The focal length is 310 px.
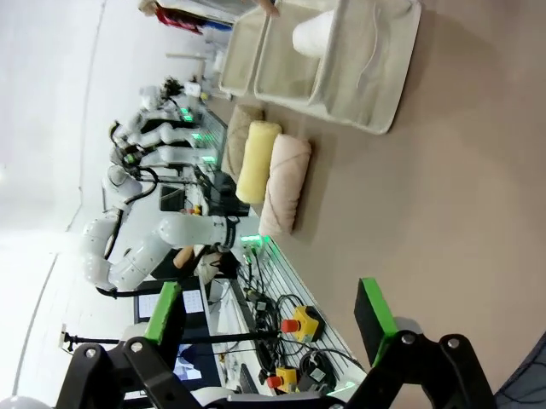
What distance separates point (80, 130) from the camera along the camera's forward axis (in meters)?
3.857

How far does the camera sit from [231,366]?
4.554 feet

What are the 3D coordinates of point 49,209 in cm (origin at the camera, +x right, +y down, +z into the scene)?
(-351.8, -1.1, 398.8)

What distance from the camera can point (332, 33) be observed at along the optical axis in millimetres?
323

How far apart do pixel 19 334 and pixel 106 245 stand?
260.0cm

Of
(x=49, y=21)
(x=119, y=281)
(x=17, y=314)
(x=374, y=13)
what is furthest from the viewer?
(x=49, y=21)

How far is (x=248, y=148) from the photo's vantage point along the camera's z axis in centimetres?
76.0

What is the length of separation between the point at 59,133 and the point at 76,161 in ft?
1.709

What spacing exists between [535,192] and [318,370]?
668mm

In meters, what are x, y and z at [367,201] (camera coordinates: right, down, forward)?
(0.143, -0.013, 0.457)

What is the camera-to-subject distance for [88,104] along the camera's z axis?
12.398 feet

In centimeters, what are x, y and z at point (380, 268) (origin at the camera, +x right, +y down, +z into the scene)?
(15.3, 8.4, 42.0)

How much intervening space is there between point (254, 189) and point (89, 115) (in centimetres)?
425.8

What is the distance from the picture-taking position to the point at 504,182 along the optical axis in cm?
25.1

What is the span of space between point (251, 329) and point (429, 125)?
44.00 inches

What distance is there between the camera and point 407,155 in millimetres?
384

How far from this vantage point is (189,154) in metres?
2.132

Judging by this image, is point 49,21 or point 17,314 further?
point 49,21

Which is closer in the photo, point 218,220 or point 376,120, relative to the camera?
point 376,120

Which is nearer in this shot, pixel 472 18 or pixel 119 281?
pixel 472 18

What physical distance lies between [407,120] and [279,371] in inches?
32.21

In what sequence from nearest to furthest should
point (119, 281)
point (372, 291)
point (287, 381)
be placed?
point (372, 291)
point (287, 381)
point (119, 281)

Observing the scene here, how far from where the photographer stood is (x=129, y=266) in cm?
102.9
